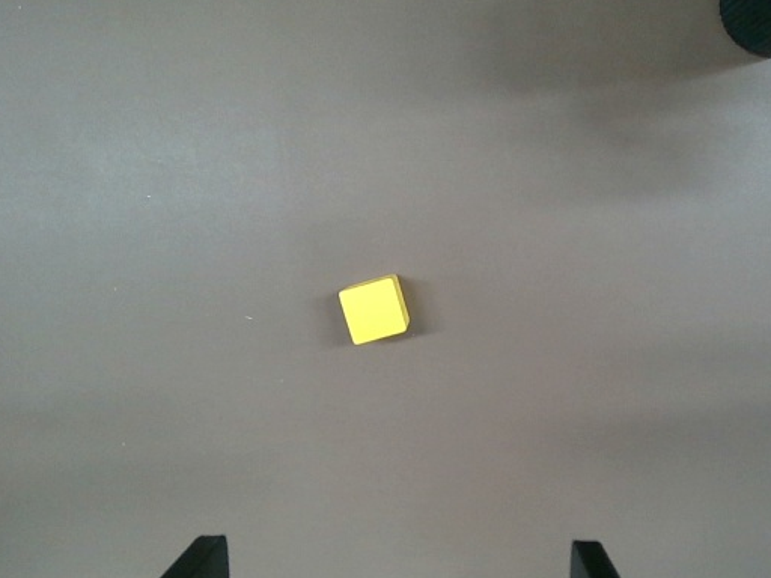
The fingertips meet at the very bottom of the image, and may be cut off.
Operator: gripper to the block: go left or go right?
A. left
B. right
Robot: A
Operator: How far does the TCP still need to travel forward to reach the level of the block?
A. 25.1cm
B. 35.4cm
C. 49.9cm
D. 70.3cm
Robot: B
